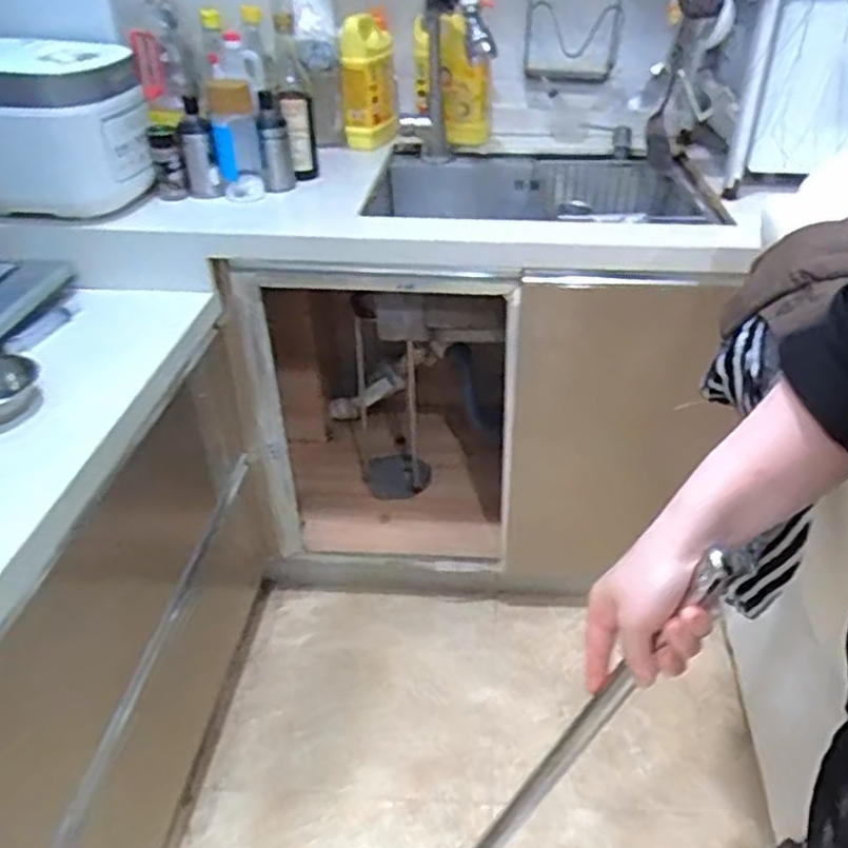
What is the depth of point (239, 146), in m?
1.109
